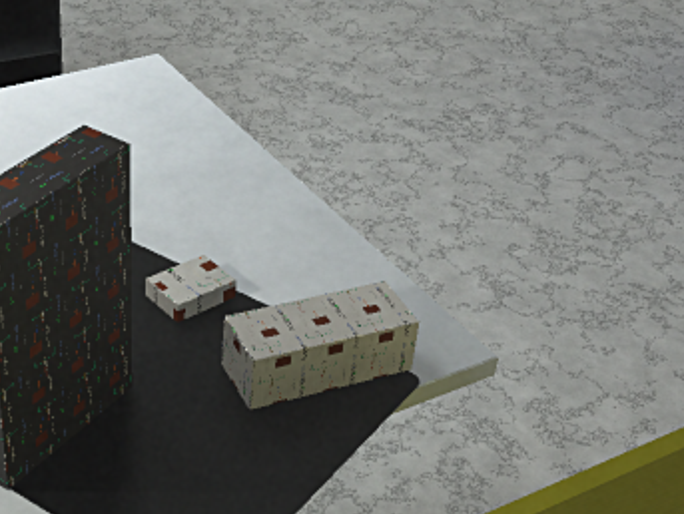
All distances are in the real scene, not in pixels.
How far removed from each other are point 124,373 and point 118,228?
188 mm

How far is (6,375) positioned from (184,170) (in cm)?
62.5

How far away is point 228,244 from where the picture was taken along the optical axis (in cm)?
159.0

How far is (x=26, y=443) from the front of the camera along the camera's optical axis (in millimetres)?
1215

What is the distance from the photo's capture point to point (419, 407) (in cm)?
238.7

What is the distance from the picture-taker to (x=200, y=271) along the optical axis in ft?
4.90

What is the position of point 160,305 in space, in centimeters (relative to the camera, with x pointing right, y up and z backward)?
(-20.8, -5.6, -146.9)

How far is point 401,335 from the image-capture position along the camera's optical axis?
1.39 m

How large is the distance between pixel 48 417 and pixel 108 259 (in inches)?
6.53

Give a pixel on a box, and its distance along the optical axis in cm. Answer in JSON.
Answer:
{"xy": [318, 343], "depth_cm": 133.9}

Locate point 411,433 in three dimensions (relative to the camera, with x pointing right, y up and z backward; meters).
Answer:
(0.124, -0.317, -2.328)

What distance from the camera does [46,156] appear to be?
3.781 feet

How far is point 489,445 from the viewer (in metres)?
2.32

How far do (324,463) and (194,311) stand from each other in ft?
0.89

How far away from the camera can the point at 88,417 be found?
1.30 metres
